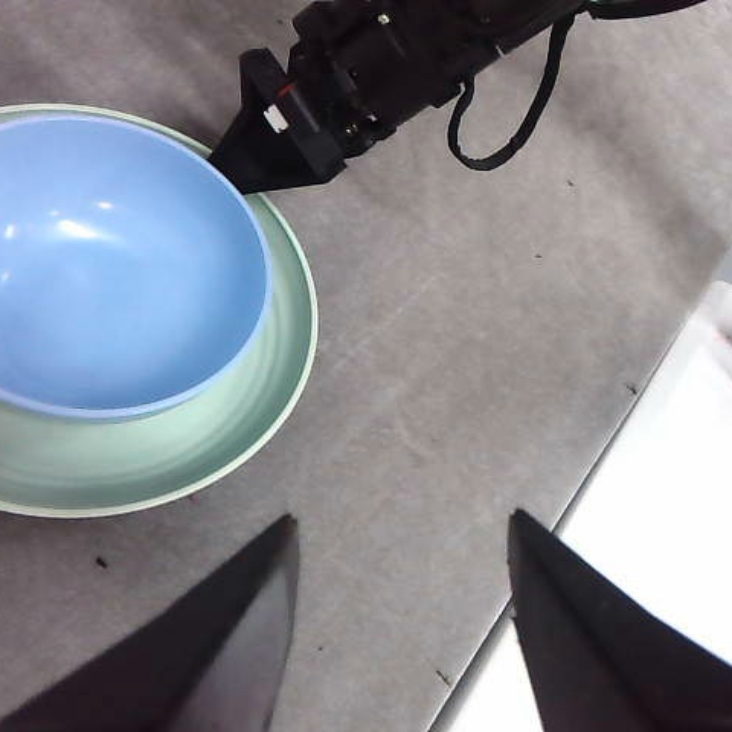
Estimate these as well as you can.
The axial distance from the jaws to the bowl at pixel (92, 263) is 21 centimetres.
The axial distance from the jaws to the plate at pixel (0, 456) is 13 centimetres.
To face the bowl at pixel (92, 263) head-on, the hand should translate 15 centimetres left and 0 centimetres up.
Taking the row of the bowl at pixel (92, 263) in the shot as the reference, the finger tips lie below it.
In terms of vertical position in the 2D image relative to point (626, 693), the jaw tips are further up.
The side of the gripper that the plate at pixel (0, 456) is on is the left.
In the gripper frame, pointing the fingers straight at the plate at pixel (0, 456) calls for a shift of 16 centimetres left and 5 centimetres down.
